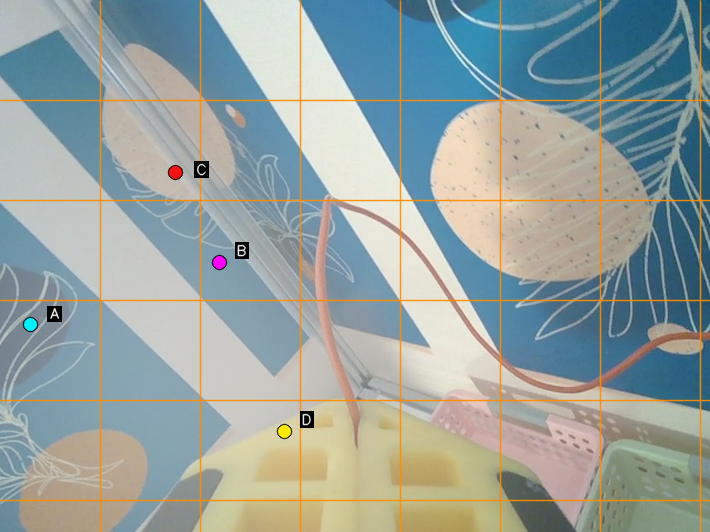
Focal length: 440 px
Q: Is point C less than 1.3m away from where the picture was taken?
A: Yes
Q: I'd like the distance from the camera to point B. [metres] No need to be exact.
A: Roughly 0.73m
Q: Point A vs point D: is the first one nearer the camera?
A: No
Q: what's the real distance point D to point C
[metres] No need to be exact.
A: Roughly 0.69m
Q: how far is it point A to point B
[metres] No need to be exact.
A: Roughly 0.27m
